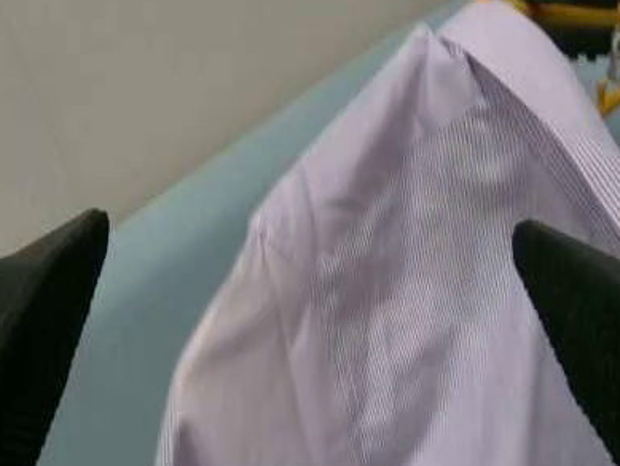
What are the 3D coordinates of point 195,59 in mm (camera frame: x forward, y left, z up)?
(712, 161, 181)

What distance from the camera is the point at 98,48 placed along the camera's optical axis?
638 mm

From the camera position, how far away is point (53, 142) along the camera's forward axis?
63.1 cm

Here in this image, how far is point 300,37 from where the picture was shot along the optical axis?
796mm

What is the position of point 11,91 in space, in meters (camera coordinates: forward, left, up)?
(0.594, 0.360, 0.128)

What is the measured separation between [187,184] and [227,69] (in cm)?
17.0

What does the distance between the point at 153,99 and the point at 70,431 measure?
0.336m

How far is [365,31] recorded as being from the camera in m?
0.859

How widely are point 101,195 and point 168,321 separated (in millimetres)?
169

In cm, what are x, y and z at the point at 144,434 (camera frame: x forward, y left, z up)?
(63.3, 20.9, -19.0)

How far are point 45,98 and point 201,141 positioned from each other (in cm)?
21.3

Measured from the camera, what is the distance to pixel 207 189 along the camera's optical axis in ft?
2.089

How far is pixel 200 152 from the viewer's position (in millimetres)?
742

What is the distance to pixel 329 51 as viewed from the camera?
0.829m

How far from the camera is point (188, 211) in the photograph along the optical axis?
62.3 cm

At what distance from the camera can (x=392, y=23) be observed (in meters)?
0.885

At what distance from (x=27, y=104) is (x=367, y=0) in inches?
20.71

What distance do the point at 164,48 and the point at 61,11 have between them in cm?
13.4
